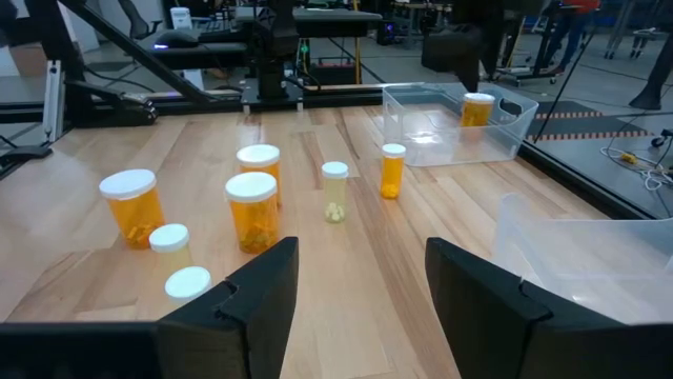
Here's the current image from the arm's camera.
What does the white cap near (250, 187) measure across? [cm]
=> 5 cm
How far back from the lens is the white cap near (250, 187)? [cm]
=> 30 cm
